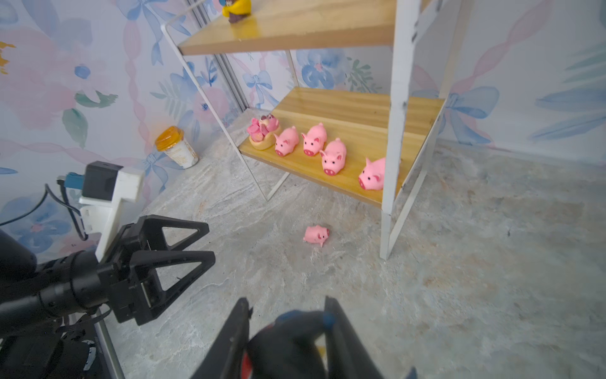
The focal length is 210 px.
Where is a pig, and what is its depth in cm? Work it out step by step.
Position in the image: (333, 155)
Opposite edges: (322, 166), (345, 148)
Size in pixels = √((345 - 322)² + (166 - 148)²) = 29 px
Real size ≈ 3.9 cm
Distance = focal length × real size / size in pixels = 210 × 3.9 / 29 = 28.2 cm
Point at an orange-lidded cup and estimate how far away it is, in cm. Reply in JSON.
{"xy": [171, 142], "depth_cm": 64.3}
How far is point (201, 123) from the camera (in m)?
0.78
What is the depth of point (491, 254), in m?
0.32
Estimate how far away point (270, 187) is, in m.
0.55
